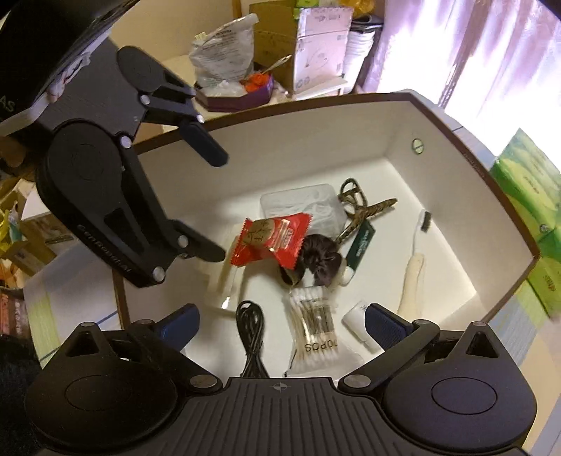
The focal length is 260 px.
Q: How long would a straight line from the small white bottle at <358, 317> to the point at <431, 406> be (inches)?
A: ~7 inches.
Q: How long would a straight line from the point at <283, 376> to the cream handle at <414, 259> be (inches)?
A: ~7 inches.
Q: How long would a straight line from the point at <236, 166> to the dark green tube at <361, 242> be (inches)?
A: ~6 inches.
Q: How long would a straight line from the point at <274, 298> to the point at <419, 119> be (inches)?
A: ~11 inches.
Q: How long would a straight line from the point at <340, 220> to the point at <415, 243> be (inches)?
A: ~4 inches.
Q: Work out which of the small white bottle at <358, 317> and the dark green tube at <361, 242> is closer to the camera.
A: The small white bottle.
